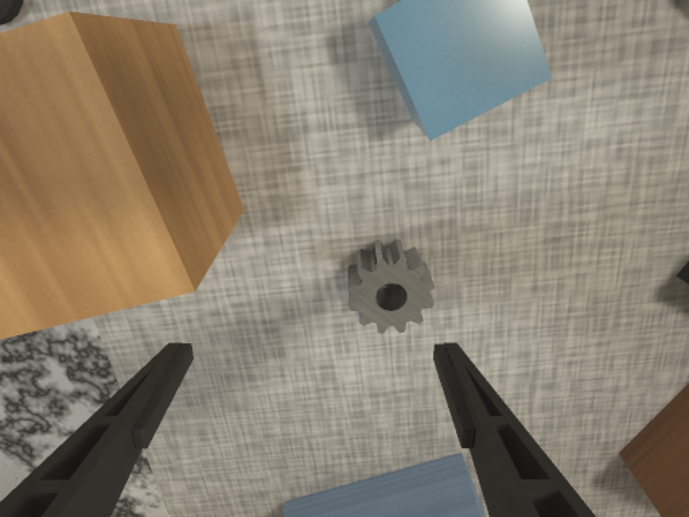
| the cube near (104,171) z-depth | 10 cm |
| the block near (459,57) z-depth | 12 cm |
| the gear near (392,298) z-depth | 17 cm |
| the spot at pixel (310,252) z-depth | 17 cm |
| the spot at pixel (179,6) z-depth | 14 cm |
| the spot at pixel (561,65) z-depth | 15 cm |
